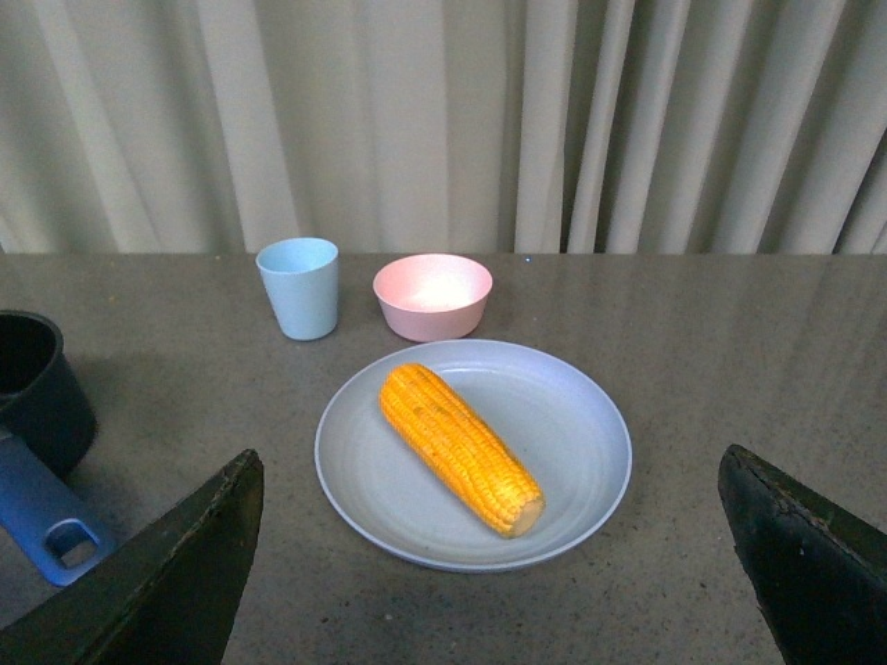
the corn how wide 4.7 cm.
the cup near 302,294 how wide 6.7 cm.
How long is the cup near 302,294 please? 10.2 cm.
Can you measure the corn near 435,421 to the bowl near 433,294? 24.3 cm.
